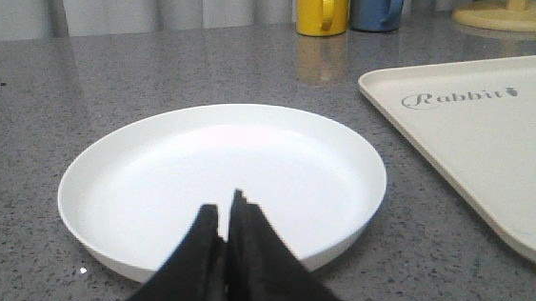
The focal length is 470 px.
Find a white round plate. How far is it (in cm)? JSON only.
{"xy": [213, 181], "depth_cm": 29.6}
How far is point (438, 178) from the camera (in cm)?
28.6
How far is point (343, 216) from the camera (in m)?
0.250
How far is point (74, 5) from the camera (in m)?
0.671
